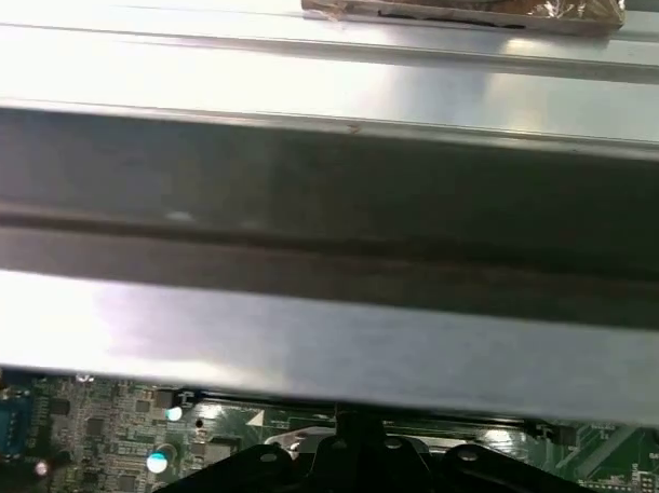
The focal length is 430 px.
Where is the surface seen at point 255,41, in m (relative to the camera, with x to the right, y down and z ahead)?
(-0.038, -0.105, 0.218)

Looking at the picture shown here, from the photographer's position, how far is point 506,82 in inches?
8.51

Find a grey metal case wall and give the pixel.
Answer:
[334, 203]

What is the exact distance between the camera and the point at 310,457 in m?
0.108

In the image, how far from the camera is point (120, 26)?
0.217 m

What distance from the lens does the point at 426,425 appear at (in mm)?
172

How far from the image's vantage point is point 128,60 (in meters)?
0.216

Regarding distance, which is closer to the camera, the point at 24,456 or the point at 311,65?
the point at 24,456

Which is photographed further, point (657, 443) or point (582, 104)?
point (582, 104)

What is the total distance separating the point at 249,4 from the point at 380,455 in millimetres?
218

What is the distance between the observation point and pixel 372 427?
0.405 ft

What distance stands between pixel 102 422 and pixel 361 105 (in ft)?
0.610

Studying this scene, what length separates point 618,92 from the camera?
213 millimetres

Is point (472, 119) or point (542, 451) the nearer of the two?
point (542, 451)

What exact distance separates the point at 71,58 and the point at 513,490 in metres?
0.258

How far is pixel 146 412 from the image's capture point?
17.6 centimetres

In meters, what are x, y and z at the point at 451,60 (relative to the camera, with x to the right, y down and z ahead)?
(0.062, -0.095, 0.218)

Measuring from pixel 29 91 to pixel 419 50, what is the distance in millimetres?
196
